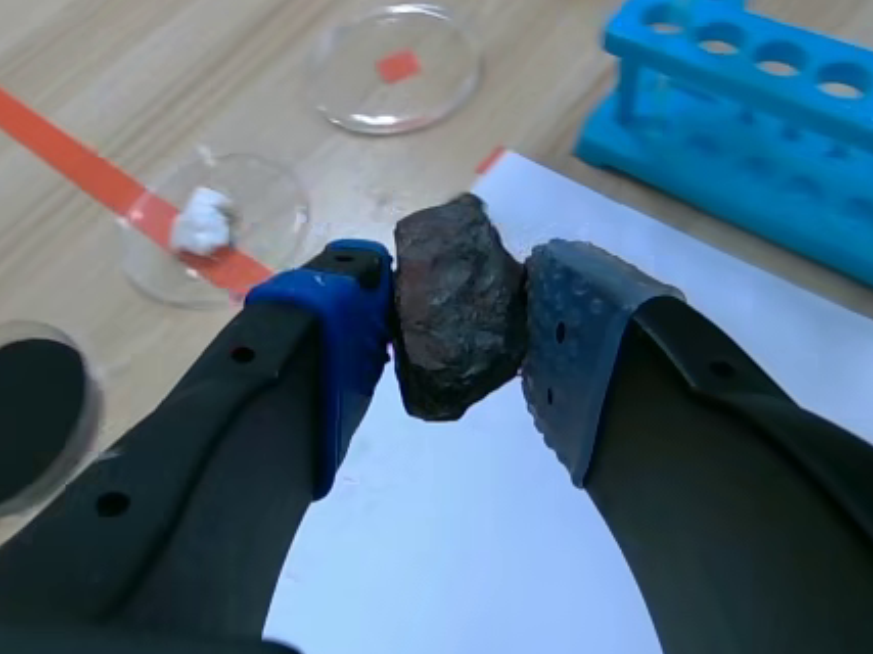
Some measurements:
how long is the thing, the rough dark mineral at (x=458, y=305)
4.0 cm
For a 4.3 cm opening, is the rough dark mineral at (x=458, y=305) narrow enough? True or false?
true
